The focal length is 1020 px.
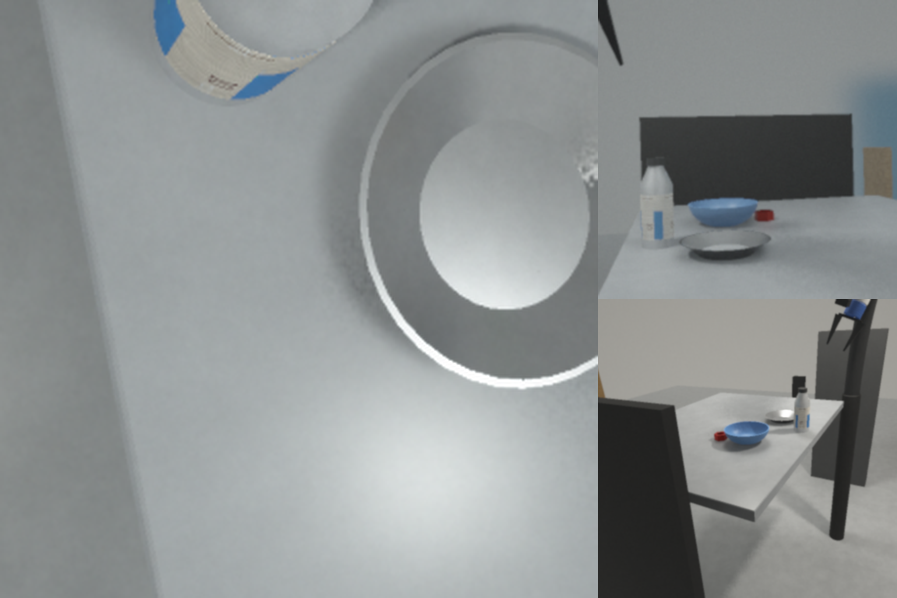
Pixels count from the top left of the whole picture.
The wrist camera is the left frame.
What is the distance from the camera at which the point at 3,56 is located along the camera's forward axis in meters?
1.211

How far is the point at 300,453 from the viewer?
1.316 ft

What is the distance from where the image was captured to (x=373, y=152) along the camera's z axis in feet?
1.262

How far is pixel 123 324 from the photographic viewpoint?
0.384m

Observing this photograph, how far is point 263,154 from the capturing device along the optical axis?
0.396 metres

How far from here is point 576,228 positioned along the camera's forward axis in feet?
1.399

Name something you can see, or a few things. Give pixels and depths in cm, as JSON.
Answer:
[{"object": "plate", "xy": [517, 209], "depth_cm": 41.9}]

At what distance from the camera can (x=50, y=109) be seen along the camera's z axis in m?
1.224

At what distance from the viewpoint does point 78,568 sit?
4.058 ft
